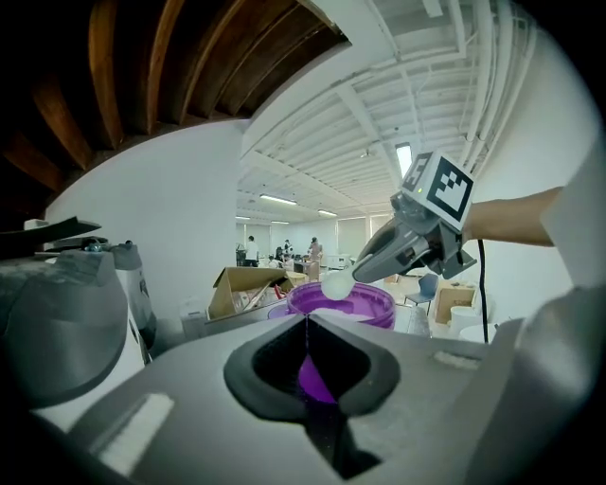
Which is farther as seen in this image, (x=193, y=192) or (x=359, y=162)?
(x=359, y=162)

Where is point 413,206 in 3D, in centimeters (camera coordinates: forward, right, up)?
(14.8, 13.4, 4.6)

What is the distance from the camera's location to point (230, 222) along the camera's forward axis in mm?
1300

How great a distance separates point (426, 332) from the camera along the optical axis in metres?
0.283

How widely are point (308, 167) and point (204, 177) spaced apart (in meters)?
2.046

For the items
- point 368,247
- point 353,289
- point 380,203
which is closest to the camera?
point 368,247

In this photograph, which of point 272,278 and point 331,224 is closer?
point 272,278

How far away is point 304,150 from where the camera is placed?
6.726ft

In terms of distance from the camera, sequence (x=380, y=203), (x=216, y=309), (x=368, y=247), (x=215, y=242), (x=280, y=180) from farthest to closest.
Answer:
1. (x=380, y=203)
2. (x=280, y=180)
3. (x=215, y=242)
4. (x=216, y=309)
5. (x=368, y=247)

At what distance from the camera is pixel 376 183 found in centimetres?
303.5

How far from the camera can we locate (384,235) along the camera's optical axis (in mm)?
199

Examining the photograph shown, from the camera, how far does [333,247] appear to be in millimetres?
4704

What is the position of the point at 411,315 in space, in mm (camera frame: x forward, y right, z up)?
(386, 362, -243)

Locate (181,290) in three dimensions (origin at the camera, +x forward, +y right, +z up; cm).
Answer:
(92.8, -100.7, -37.9)

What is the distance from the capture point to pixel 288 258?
4514 millimetres

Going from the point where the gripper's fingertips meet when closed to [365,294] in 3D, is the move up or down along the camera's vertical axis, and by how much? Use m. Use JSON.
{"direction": "down", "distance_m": 0.041}

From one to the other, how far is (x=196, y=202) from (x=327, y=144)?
1922 mm

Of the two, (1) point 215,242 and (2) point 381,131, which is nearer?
(1) point 215,242

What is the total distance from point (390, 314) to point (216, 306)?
3.273 feet

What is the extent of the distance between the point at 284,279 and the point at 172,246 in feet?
3.117

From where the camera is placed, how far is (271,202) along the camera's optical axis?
404.5 cm

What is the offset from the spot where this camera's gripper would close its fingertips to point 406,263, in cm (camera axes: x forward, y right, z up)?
(4.2, 11.7, 2.9)

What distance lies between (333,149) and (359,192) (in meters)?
2.043

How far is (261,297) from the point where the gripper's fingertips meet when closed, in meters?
0.871

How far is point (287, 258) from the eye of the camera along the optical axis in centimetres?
451.0

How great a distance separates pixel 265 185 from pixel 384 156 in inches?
105.38

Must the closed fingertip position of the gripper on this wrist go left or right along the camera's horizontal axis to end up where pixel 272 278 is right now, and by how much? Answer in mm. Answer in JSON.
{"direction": "left", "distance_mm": 261}
